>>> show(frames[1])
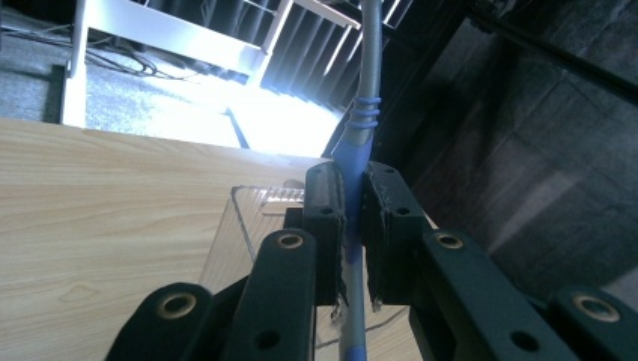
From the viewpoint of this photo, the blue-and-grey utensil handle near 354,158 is 3.9 inches away.
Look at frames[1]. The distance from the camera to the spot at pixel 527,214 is 46.8 inches.
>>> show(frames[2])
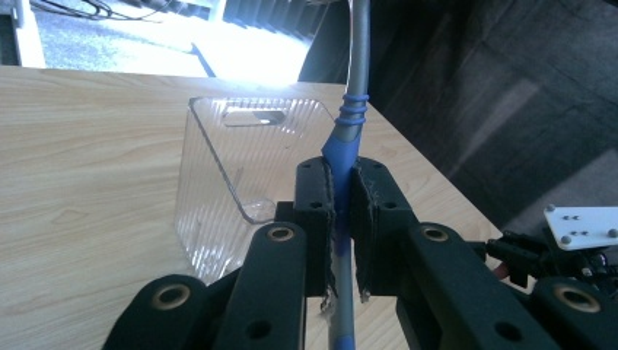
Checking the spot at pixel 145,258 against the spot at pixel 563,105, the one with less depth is the spot at pixel 145,258.
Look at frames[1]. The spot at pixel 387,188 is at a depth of 3.5 inches.
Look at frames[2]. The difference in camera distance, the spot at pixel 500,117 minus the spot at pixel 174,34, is -23.1 inches.
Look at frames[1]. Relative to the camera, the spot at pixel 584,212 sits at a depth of 42.1 inches.
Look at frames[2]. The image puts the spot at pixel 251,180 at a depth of 11.0 inches.
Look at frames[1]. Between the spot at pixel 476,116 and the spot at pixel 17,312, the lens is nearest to the spot at pixel 17,312.
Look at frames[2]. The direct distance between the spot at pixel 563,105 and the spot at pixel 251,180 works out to 47.7 inches.
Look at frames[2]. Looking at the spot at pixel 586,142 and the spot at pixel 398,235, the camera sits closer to the spot at pixel 398,235.
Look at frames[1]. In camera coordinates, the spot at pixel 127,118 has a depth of 54.1 inches.
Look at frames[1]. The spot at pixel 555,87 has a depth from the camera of 44.3 inches.
